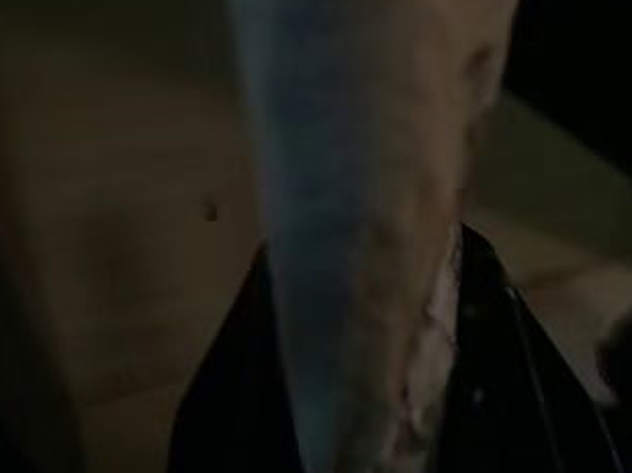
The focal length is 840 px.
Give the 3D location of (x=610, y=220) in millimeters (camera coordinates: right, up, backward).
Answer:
(345, 20, -978)

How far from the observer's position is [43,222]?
94.1cm

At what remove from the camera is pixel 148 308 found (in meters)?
0.897

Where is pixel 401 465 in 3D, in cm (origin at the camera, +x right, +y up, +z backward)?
(0.7, -1.8, -7.0)

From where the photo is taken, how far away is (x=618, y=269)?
0.940 metres

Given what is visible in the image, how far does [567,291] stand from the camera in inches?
36.14

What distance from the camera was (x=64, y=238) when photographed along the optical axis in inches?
36.67

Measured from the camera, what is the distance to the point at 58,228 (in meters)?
0.937

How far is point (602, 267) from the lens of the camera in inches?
37.04

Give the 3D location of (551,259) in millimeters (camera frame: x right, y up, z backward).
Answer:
(264, -24, -941)

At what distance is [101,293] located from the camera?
2.960ft

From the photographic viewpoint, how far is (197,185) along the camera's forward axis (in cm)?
97.8
